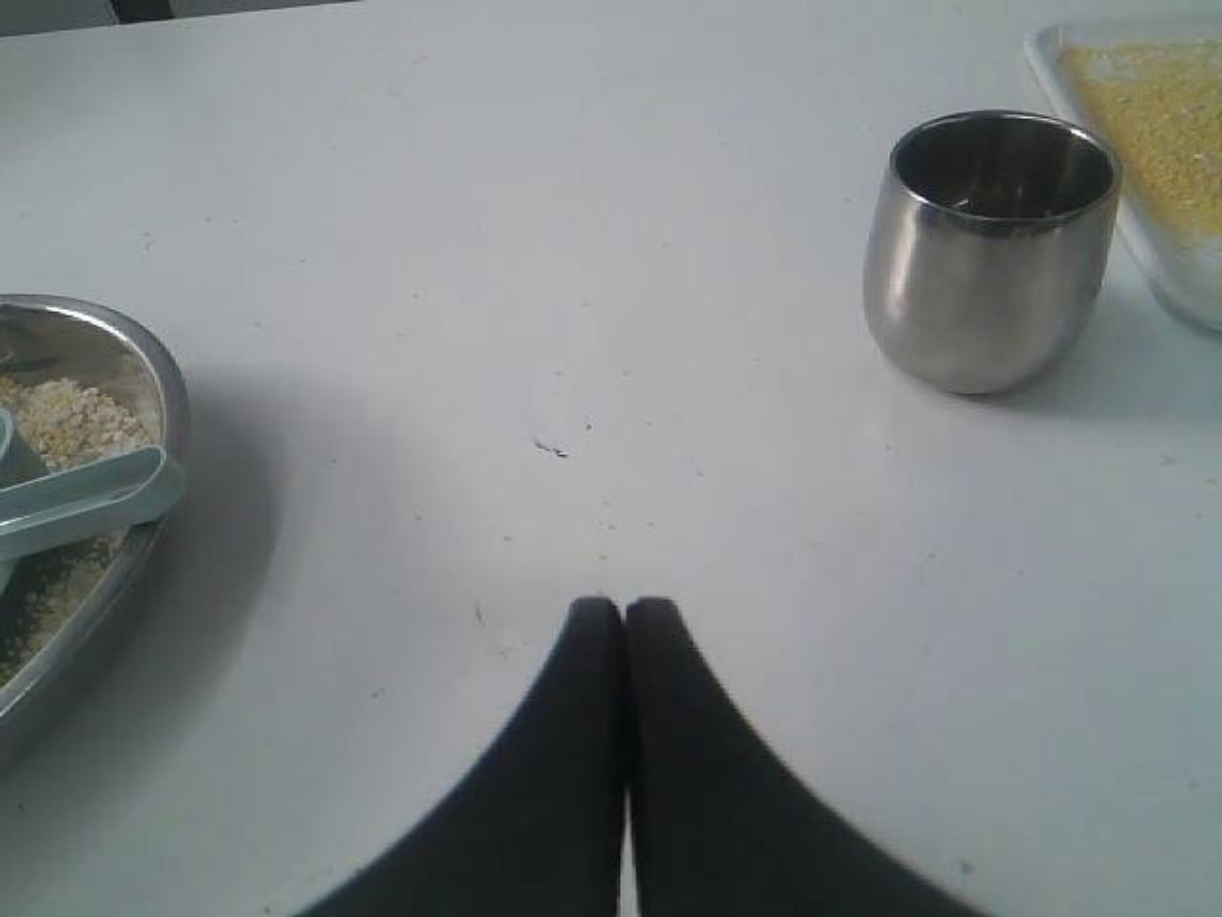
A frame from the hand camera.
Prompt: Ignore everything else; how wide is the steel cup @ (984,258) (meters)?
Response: 0.071 m

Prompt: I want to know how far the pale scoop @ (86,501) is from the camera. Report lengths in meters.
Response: 0.267 m

